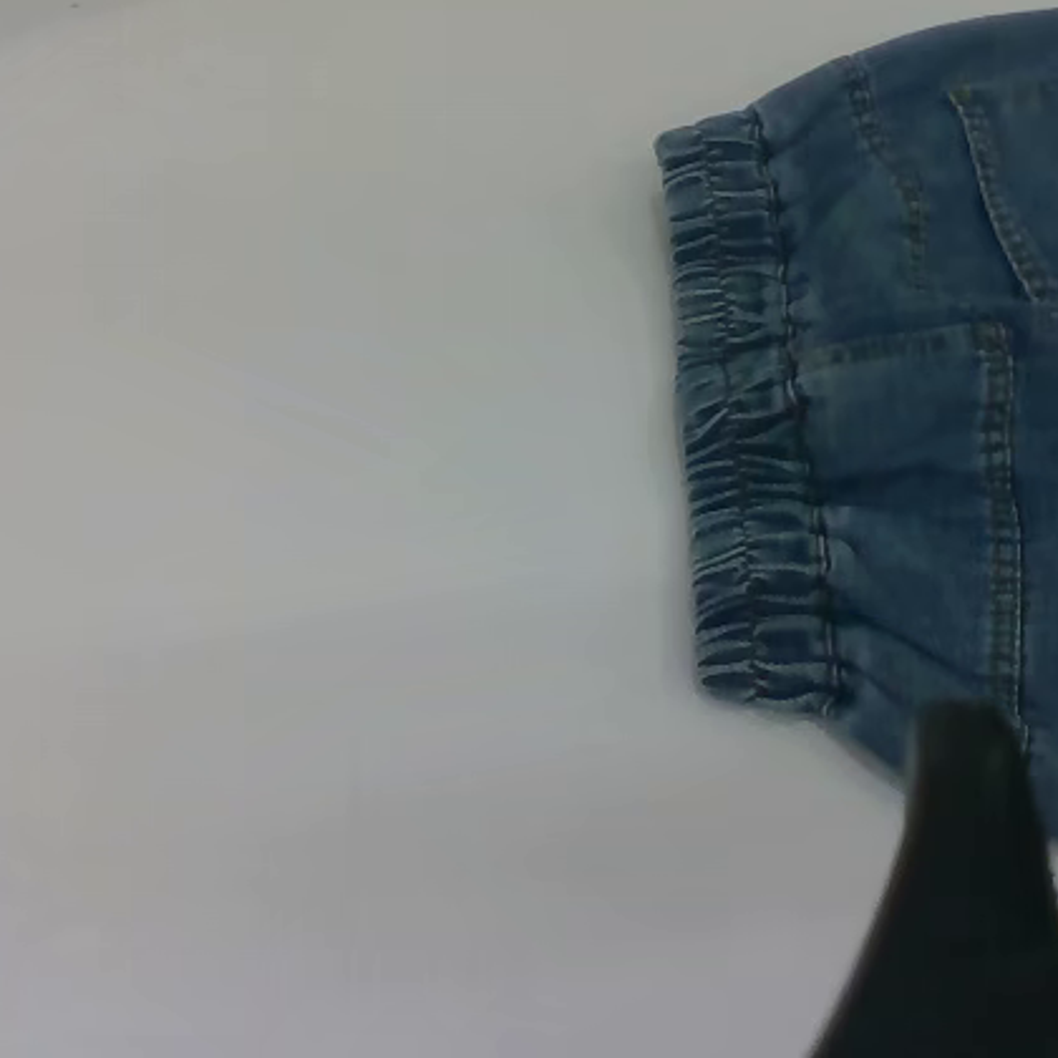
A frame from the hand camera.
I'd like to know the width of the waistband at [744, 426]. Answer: 42 mm.
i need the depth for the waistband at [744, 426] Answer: 520 mm.
